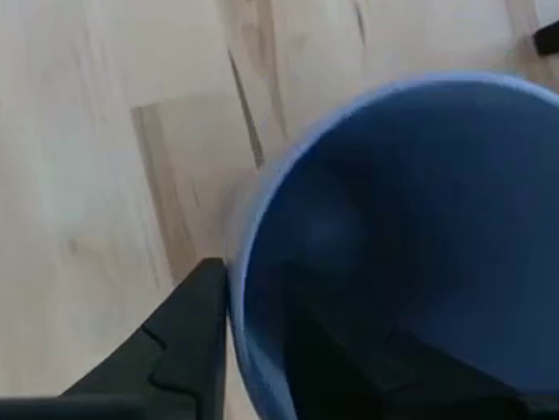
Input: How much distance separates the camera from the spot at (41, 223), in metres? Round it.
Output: approx. 0.20 m
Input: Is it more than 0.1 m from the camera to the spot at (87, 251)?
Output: yes
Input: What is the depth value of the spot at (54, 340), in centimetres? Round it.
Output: approx. 20 cm
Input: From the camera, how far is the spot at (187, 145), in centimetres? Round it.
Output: approx. 21 cm
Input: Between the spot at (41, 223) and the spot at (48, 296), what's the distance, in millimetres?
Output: approx. 28 mm
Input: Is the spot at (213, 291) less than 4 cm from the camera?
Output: no
